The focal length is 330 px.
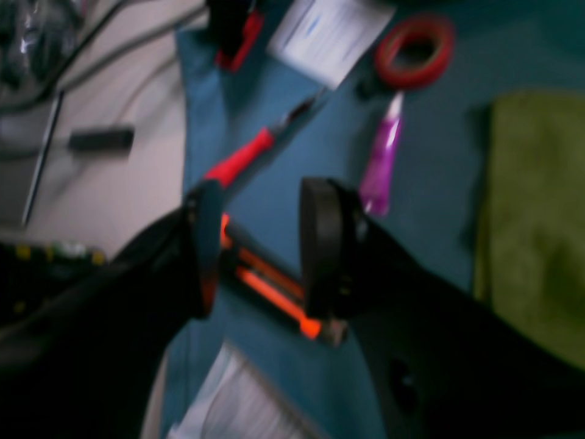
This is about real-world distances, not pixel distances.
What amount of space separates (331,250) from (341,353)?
0.550 ft

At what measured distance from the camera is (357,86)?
0.259 m

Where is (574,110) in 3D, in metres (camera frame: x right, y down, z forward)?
(0.157, -0.061, 0.193)

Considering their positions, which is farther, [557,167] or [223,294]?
[223,294]

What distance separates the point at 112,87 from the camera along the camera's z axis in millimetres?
423

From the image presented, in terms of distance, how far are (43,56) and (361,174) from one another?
570mm

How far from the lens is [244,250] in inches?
10.34

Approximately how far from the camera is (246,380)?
0.839 feet

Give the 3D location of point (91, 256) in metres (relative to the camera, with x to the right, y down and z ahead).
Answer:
(-0.208, 0.039, 0.328)

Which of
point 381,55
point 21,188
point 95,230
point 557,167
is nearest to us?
point 557,167

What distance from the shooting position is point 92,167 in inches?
15.95

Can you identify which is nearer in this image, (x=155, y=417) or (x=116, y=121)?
(x=155, y=417)

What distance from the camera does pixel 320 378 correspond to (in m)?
0.230

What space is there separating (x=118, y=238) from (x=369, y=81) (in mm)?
297

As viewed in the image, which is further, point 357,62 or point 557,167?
point 357,62

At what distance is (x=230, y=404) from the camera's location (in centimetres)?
25.8

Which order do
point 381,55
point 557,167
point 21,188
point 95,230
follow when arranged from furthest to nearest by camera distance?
point 21,188, point 95,230, point 381,55, point 557,167

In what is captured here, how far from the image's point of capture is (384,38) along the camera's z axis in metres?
0.255

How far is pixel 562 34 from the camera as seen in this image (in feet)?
0.669

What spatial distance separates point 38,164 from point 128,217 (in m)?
0.234

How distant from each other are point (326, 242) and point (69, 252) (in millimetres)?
324

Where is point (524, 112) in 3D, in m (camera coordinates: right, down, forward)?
(0.137, -0.063, 0.204)

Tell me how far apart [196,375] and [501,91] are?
0.307m
